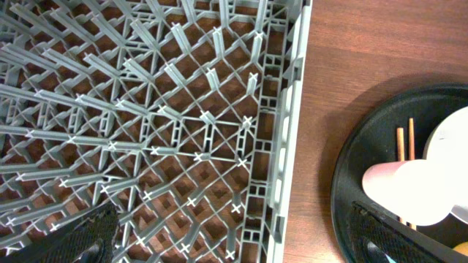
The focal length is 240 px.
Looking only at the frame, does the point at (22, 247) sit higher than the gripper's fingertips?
No
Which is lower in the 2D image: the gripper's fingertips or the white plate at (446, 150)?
The gripper's fingertips
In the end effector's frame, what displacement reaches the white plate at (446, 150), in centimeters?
Right: 32.9 cm, then down: 11.4 cm, then forward: 24.6 cm
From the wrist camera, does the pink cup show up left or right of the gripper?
Right
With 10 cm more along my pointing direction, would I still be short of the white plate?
Yes
